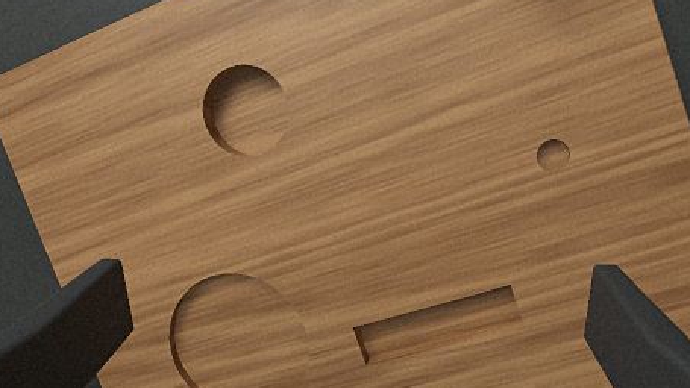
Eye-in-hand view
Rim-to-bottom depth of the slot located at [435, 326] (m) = 0.005
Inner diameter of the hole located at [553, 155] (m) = 0.009
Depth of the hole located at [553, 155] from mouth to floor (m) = 0.003
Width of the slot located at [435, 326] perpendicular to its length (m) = 0.014
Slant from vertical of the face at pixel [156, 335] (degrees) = 90
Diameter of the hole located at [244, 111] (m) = 0.029
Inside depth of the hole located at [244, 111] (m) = 0.007
